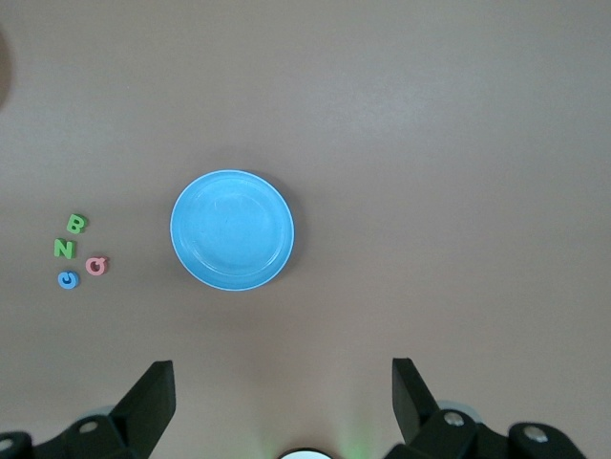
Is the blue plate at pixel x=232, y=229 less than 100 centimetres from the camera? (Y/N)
Y
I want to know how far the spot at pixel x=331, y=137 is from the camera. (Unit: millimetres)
575 millimetres
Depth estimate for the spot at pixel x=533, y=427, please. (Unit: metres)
0.094 metres
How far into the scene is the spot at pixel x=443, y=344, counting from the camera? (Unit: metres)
0.647 metres
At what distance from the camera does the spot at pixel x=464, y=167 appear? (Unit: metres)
0.578 metres
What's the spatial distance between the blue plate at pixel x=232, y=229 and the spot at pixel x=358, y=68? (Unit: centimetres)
31.9 centimetres
